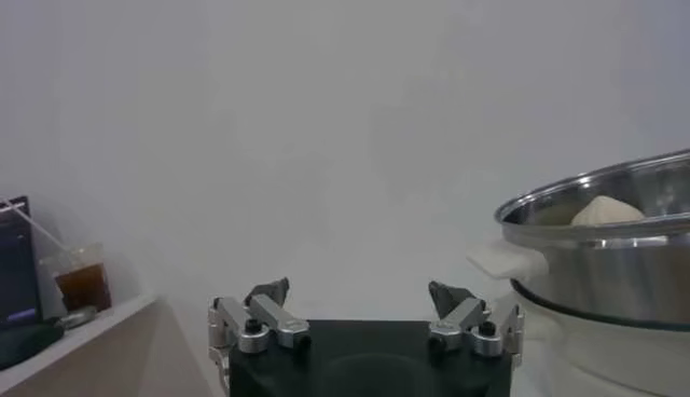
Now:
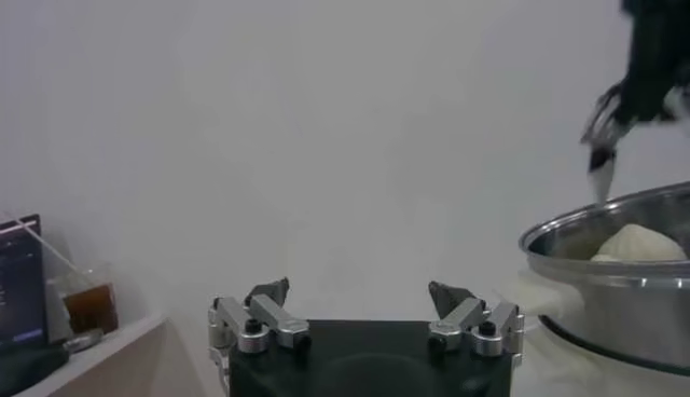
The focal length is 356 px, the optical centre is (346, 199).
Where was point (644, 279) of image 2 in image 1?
[604, 241]
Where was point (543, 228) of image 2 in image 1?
[519, 201]
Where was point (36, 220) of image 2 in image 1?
[24, 202]
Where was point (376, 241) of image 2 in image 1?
[363, 218]
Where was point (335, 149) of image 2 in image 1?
[322, 128]
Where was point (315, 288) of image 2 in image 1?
[303, 265]
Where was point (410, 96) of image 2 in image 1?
[395, 75]
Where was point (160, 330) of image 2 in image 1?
[154, 308]
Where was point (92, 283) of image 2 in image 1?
[83, 262]
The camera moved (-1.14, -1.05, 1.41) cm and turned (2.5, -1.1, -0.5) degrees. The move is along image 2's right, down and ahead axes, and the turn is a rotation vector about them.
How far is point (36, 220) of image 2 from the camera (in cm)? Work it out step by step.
Match in image 1: (24, 202)
Lens distortion: small
Without the rotation = (24, 202) rotated by (-2.5, 1.1, 0.5) degrees = (36, 215)
Shift in y = 215 − 220 = -5 px, too small to triangulate
Depth by eye ≈ 66.3 cm
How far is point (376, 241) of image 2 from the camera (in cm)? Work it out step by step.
Match in image 1: (363, 218)
Lens distortion: small
Without the rotation = (363, 218) rotated by (-2.5, 1.1, 0.5) degrees = (370, 234)
Shift in y = 234 − 241 = -7 px, too small to triangulate
Depth by eye ≈ 64.9 cm
